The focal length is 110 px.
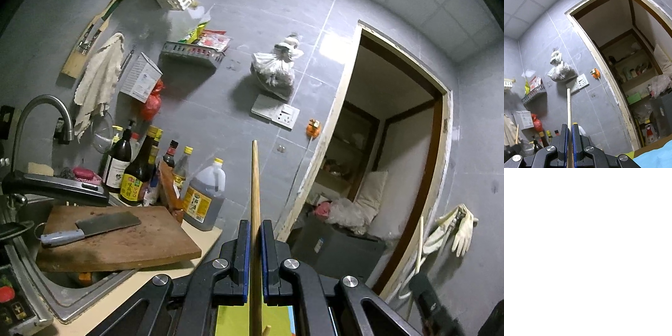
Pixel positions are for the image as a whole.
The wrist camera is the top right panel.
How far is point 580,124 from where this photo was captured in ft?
2.50

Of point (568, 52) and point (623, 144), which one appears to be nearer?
point (623, 144)

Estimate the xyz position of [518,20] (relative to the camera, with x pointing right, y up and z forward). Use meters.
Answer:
(-0.807, 0.851, 1.011)

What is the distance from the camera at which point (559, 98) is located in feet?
2.81

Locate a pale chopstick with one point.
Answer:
[569, 108]

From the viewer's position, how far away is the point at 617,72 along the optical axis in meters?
1.97

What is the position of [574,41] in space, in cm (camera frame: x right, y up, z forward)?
(-10.1, 35.7, 86.6)

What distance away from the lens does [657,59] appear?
1.45 metres

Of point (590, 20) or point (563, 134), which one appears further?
point (590, 20)

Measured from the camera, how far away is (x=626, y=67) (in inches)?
76.81

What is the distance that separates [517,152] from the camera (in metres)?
0.15

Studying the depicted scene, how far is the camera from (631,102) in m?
1.71

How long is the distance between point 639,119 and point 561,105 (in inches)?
58.09

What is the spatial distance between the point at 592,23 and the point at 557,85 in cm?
134.9

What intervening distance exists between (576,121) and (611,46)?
1761mm

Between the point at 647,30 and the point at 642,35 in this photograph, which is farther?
the point at 642,35

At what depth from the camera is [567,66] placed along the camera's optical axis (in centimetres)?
78.1

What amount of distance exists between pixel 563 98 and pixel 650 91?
4.871 ft

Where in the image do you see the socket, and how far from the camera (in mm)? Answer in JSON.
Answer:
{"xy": [582, 81], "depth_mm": 789}
